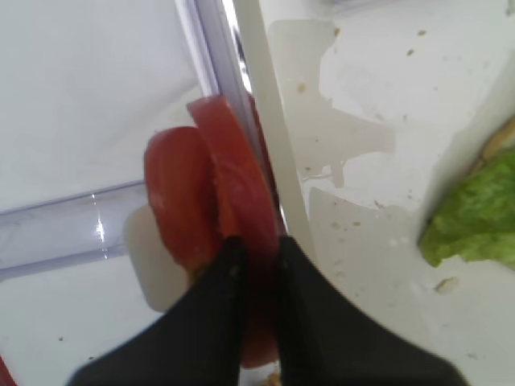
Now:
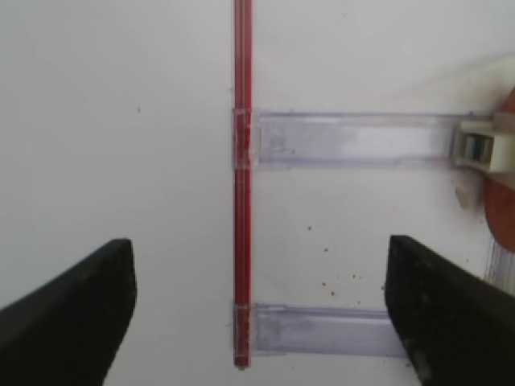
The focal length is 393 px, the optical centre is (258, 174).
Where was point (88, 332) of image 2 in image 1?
on the gripper
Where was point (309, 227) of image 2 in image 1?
[58, 338]
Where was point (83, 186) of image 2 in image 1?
out of view
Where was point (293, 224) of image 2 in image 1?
[40, 338]
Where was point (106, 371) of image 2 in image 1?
on the gripper
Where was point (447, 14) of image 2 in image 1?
[89, 65]
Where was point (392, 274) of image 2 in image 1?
on the gripper
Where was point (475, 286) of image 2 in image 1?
on the gripper
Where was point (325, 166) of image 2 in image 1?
[42, 270]
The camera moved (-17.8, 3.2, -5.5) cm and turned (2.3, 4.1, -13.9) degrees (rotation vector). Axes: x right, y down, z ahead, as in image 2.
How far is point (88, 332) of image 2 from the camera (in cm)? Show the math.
Same point in image 1: it moves with the camera, so can't triangulate
Depth by eye ~ 9.2 cm
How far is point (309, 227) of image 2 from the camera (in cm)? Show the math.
Same point in image 1: (58, 338)
Lens distortion: small
With the camera's turn undone = (58, 338) rotated by (-2.3, -4.1, 13.9) degrees = (-20, 304)
Parallax in x = -20 - 309 = -329 px
Pixels from centre = -20 - 258 = -278 px
Depth = (focal length * move right - pixels from centre * move ahead) / parallax = (393 * (-17.8) - (-278) * (-5.5)) / (-329) = (-6995.4 - 1529) / (-329) = -8524.4 / (-329) = 25.9 cm
